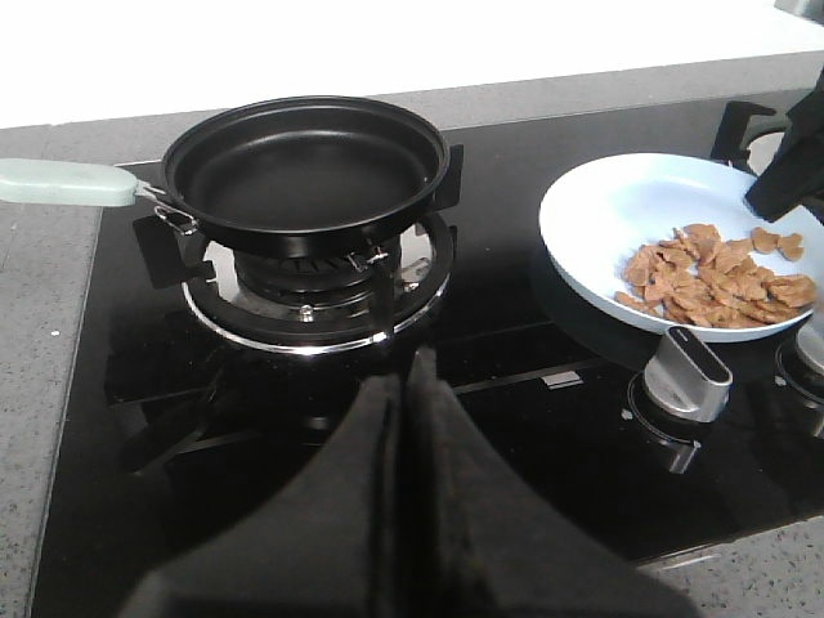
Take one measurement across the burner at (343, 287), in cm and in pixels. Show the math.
Physical size ≈ 16.1 cm
Edges: (188, 304), (448, 276)
Apparent size = sqrt((448 - 188)^2 + (304 - 276)^2) = 262 px
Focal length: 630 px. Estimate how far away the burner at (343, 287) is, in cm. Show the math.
Distance = focal length * physical size / apparent size = 630 * 16.1 / 262 = 38.7 cm
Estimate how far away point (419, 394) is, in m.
0.11
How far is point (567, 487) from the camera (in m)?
0.30
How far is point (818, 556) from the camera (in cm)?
27.8
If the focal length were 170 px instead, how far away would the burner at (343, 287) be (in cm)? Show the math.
Distance = focal length * physical size / apparent size = 170 * 16.1 / 262 = 10.4 cm
